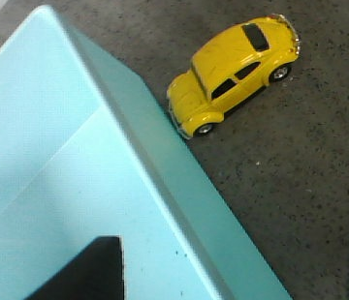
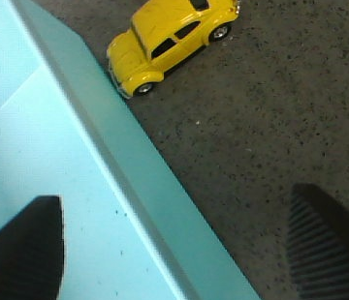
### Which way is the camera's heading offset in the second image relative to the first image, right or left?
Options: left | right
right

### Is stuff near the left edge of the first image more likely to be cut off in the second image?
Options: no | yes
yes

